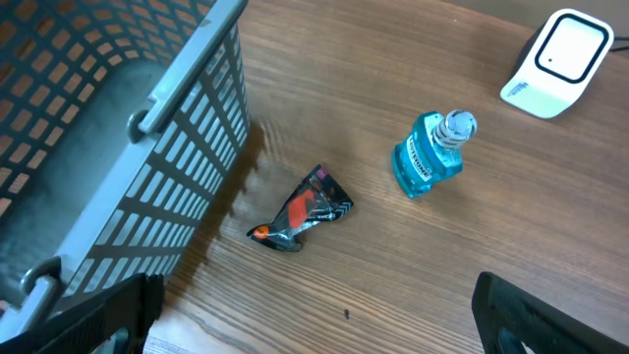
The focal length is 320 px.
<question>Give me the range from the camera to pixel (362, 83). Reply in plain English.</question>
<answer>The depth is 51.0 centimetres.</answer>
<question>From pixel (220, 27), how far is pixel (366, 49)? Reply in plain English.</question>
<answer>Roughly 37.4 centimetres.</answer>
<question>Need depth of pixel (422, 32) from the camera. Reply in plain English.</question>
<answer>Around 53.8 centimetres.</answer>
